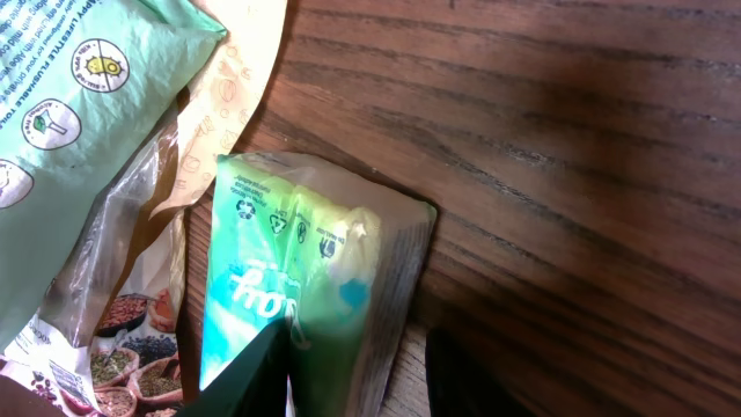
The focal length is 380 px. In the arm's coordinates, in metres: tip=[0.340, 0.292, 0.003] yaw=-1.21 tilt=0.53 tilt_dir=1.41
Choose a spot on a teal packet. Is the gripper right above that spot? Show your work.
Teal packet: at (320, 235)
Spot straight below the gripper: (366, 344)
Offset right in the picture ≈ -0.002 m
Offset up in the picture ≈ 0.032 m
Picture right, in the arm's axes = (cos(yaw), sin(yaw)) = (cos(-1.21), sin(-1.21)) = (0.353, -0.936)
Picture up, in the arm's axes = (-sin(yaw), cos(yaw)) = (0.936, 0.353)
Move = offset right · picture right + offset up · picture up = -0.002 · (0.353, -0.936) + 0.032 · (0.936, 0.353) = (0.029, 0.013) m
Target = tip + move = (0.340, 0.292) + (0.029, 0.013) = (0.369, 0.305) m
Length of the move = √(0.029² + 0.013²) = 0.032 m
Lined up (within 0.02 m)? 0.032 ≥ 0.02, so no
